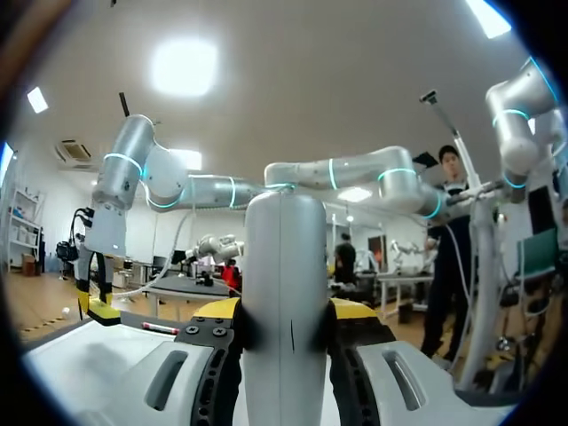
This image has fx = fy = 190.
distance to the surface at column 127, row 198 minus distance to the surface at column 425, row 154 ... -218.6 cm.
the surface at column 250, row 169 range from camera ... 328.4 cm.
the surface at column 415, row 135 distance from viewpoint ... 208.6 cm.
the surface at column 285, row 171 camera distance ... 58.9 cm.
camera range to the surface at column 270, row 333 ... 7.7 cm.
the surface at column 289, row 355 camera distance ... 7.3 cm.
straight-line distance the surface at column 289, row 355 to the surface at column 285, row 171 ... 56.1 cm.
